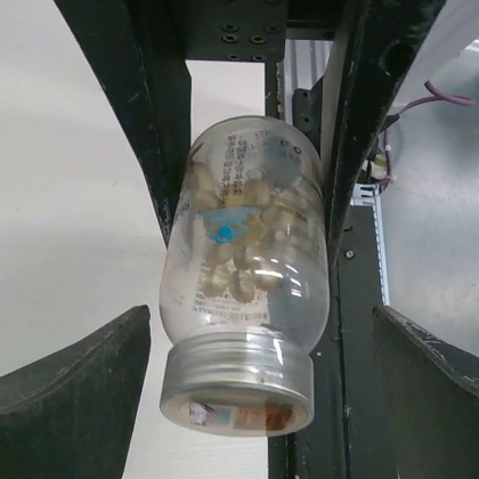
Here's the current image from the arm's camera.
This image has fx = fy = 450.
> How far must the fingertips go to be at the translucent vial at column 245, row 270?
Distance is 35 millimeters.
> Find the distance between the silver cap at column 243, row 383 and the camera.
Roughly 102 millimeters from the viewpoint.
> Side offset from my fingertips to the silver cap at column 243, row 383?
4 millimeters to the left, roughly.
